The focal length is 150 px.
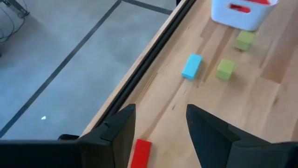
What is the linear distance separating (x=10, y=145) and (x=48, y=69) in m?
2.009

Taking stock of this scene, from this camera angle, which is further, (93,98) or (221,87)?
(93,98)

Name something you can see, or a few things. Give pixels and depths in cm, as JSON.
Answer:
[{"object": "red bar", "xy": [141, 152], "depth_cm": 29.0}]

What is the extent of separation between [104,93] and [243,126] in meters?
1.270

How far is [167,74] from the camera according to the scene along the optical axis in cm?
36.4

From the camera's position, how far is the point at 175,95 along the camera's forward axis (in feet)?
1.104

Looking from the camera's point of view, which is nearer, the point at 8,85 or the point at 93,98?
the point at 93,98

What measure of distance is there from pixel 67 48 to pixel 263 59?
1917 millimetres

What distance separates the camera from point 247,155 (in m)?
0.052

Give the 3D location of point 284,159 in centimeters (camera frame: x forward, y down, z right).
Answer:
(4.0, 2.0, 3.6)

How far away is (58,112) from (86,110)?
30.5cm

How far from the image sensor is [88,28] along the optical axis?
1.840 meters

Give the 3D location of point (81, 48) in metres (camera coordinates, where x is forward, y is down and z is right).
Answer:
(1.714, -0.423, -0.781)

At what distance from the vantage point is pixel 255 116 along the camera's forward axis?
0.942 ft

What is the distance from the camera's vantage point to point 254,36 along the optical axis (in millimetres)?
361

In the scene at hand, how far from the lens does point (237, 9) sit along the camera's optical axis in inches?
13.65

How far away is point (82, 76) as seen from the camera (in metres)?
1.545

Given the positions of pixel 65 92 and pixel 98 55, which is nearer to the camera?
pixel 65 92
